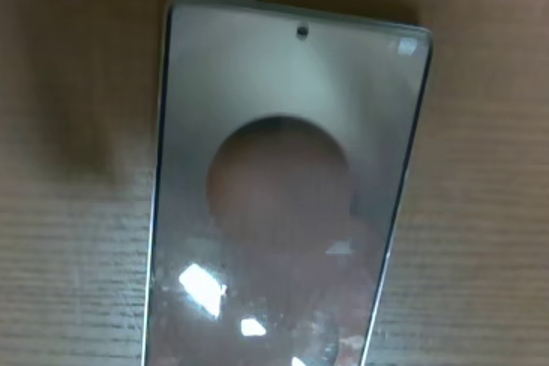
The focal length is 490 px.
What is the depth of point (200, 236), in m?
0.156
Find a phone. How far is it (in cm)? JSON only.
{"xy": [291, 83], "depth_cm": 14.0}
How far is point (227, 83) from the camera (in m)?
0.140
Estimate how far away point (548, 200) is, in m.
0.167
